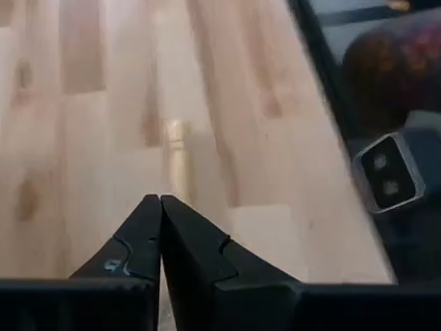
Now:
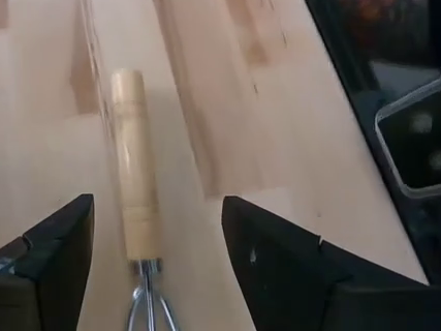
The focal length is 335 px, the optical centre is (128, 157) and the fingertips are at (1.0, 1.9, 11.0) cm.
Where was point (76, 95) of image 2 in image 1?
[146, 134]
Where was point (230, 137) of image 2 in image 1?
[249, 168]
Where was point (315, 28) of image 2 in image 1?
[320, 91]
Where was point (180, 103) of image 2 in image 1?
[215, 144]
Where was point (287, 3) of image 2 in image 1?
[299, 75]
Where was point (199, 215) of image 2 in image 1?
[224, 220]
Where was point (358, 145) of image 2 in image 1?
[347, 177]
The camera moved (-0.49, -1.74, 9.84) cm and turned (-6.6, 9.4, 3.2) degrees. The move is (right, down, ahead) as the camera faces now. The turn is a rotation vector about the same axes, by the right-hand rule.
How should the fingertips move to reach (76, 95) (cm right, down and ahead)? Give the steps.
Same point in image 1: (146, 134)
Lens distortion: small
Corrected for the turn = (146, 134) rotated by (6.6, -9.4, -3.2) degrees = (88, 95)
Shift in x = 88 - 76 = 12 px
Pixels from centre = 88 - 128 = -40 px
Depth = (focal length * move right - pixels from centre * move ahead) / shift = (335 * (-0.49) - (-40) * 9.84) / 12 = (-164.15 - (-393.6)) / 12 = 229.45 / 12 = 19.1 cm
Right of the camera = (x - centre x) * depth / focal length = (76 - 128) * 19.1 / 335 = -3.0 cm
Down from the camera = (y - centre y) * depth / focal length = (95 - 157) * 19.1 / 335 = -3.5 cm
Offset = (right, down, depth) - fingertips = (-3.0, -3.5, 19.1) - (1.0, 1.9, 11.0) = (-4.0, -5.4, 8.1) cm
Between the fingers? no
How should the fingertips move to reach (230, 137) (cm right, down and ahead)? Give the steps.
Same point in image 1: (249, 168)
Lens distortion: small
Corrected for the turn = (249, 168) rotated by (6.6, -9.4, -3.2) degrees = (190, 125)
Shift in x = 190 - 230 = -40 px
Pixels from centre = 190 - 128 = 62 px
Depth = (focal length * move right - pixels from centre * move ahead) / shift = (335 * (-0.49) - 62 * 9.84) / (-40) = (-164.15 - 610.08) / (-40) = -774.23 / (-40) = 19.4 cm
Right of the camera = (x - centre x) * depth / focal length = (230 - 128) * 19.4 / 335 = 5.9 cm
Down from the camera = (y - centre y) * depth / focal length = (137 - 157) * 19.4 / 335 = -1.2 cm
Offset = (right, down, depth) - fingertips = (5.9, -1.2, 19.4) - (1.0, 1.9, 11.0) = (4.9, -3.1, 8.4) cm
Between the fingers? no
